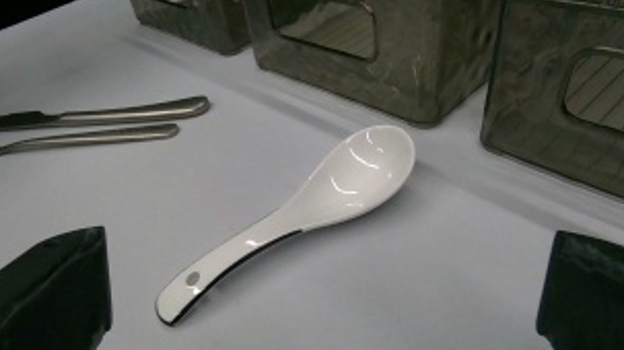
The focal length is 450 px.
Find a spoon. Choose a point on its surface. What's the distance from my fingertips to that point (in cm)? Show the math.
Where the fingertips would meet: pixel (312, 234), depth ≈ 11.2 cm
Spoon: pixel (361, 173), depth ≈ 21.1 cm
Ahead = object depth − fingertip depth = 21.1 − 11.2 = 9.9 cm
Right of the fingertips ≈ 3.1 cm
Down from the fingertips ≈ -2.3 cm
Straight-line distance = √(ahead² + right² + down²) = √(9.9² + 3.1² + (-2.3)²) = 10.6 cm
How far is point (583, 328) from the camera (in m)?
0.074
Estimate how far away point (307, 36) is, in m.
0.346
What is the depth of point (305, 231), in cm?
20.4
